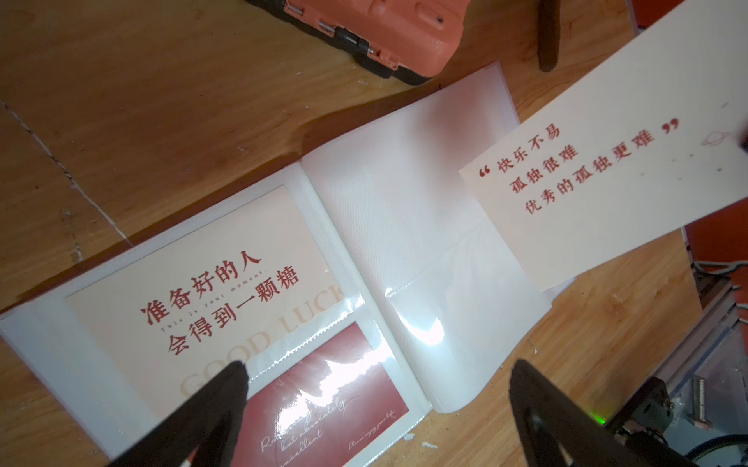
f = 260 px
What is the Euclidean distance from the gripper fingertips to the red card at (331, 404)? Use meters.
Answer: 0.147 meters
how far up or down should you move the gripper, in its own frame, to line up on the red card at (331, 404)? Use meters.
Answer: 0.126 meters down
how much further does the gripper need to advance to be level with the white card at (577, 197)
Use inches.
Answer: 3.4 inches
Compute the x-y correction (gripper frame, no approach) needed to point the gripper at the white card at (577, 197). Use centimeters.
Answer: 12.0 centimeters right, 3.1 centimeters up
